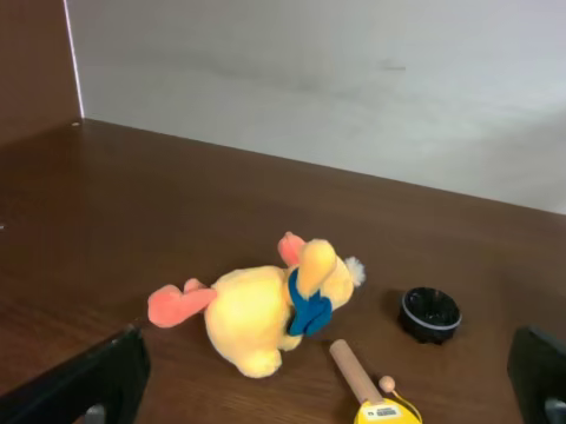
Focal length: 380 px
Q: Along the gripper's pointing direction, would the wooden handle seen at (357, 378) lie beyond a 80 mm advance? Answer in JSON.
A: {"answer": true}
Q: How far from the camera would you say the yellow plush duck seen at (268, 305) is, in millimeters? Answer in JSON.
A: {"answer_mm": 266}
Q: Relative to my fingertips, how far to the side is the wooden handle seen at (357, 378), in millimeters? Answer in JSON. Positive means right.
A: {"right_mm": 19}
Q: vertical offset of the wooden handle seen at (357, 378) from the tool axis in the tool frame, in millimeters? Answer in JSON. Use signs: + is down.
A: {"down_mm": 157}
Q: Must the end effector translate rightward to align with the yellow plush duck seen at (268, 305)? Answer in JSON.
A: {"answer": false}
